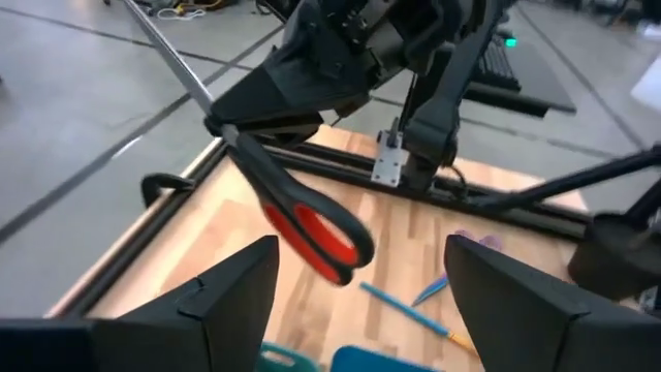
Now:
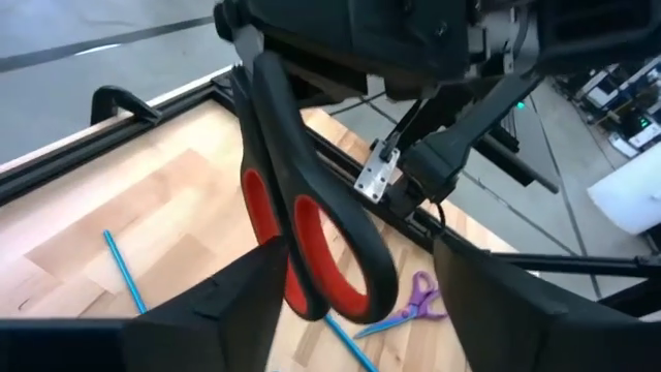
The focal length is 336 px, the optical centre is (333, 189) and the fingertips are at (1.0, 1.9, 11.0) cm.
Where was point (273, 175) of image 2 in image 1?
[277, 202]
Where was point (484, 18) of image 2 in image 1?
[367, 42]
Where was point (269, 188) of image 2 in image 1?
[280, 211]
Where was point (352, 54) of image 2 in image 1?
[295, 108]
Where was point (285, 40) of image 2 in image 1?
[250, 121]
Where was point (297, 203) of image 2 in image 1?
[297, 211]
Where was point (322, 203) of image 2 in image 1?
[310, 206]
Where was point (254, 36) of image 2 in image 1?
[230, 128]
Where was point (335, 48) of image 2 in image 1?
[283, 109]
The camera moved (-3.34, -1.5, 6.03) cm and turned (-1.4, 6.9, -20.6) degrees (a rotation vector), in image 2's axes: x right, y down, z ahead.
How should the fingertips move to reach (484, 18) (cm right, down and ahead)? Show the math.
Match in image 1: (367, 42)
Lens distortion: small
Without the rotation = (367, 42) rotated by (1.4, -6.9, 20.6) degrees = (378, 49)
Disparity in x = 378 − 484 = -106 px
Pixels from centre = 378 − 333 = 45 px
Depth = (focal length × move right − pixels from centre × move ahead) / disparity = (336 × (-3.34) − 45 × 6.03) / (-106) = (-1122.24 − 271.35) / (-106) = -1393.59 / (-106) = 13.1 cm
Right of the camera ≈ 6.0 cm
Down from the camera ≈ -6.8 cm
Offset = (right, down, depth) − fingertips = (6.0, -6.8, 13.1) − (1.0, 1.9, 11.0) = (5.0, -8.7, 2.1) cm
If I closed now, would that point be between the fingertips? no
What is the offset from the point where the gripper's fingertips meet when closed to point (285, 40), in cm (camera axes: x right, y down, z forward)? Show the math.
Match in image 1: (250, 121)
Lens distortion: small
Without the rotation = (250, 121) rotated by (1.4, -6.9, 20.6) degrees = (238, 77)
Disparity in x = 238 − 285 = -47 px
Pixels from centre = 238 − 333 = -95 px
Depth = (focal length × move right − pixels from centre × move ahead) / disparity = (336 × (-3.34) − (-95) × 6.03) / (-47) = (-1122.24 − (-572.85)) / (-47) = -549.39 / (-47) = 11.7 cm
Right of the camera = (x − centre x) × depth / focal length = (285 − 333) × 11.7 / 336 = -1.7 cm
Down from the camera = (y − centre y) × depth / focal length = (40 − 189) × 11.7 / 336 = -5.2 cm
Offset = (right, down, depth) − fingertips = (-1.7, -5.2, 11.7) − (1.0, 1.9, 11.0) = (-2.7, -7.1, 0.7) cm
If I closed now, would that point be between the fingertips? no
